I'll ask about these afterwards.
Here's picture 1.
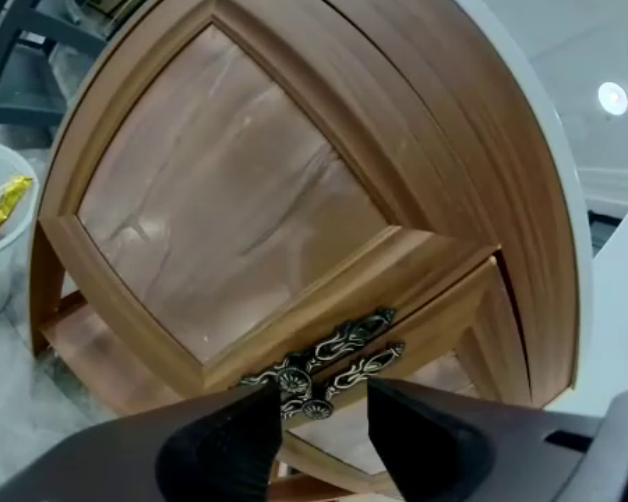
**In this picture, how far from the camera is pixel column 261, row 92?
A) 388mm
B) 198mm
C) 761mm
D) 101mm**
D) 101mm

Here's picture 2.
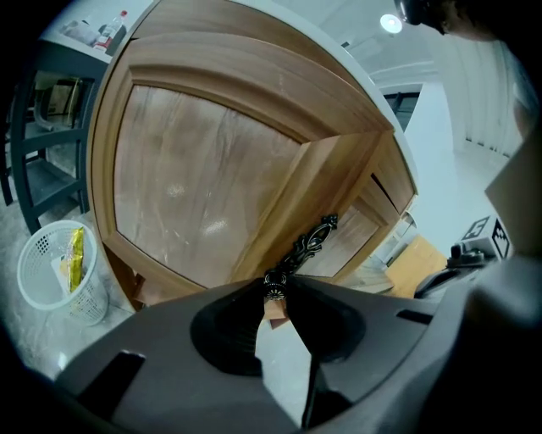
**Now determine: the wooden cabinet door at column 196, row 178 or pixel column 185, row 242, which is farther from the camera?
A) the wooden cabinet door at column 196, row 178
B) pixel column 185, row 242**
B) pixel column 185, row 242

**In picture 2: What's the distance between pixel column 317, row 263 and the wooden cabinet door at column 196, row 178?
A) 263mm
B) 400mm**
A) 263mm

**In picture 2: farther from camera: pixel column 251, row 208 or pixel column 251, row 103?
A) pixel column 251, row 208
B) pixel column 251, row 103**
A) pixel column 251, row 208

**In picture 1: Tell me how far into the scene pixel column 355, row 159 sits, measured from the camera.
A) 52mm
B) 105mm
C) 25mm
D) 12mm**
B) 105mm

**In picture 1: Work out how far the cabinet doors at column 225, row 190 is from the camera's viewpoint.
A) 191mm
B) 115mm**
B) 115mm

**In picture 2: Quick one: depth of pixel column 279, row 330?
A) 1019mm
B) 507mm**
B) 507mm

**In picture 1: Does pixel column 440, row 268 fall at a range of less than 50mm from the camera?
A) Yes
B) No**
B) No

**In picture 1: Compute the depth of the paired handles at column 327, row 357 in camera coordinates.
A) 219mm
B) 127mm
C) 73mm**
B) 127mm

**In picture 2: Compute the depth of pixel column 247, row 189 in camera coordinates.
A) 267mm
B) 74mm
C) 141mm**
C) 141mm

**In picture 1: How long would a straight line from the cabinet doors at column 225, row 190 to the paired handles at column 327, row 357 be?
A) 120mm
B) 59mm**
A) 120mm

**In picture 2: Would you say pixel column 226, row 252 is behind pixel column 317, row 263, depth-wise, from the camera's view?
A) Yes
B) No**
B) No

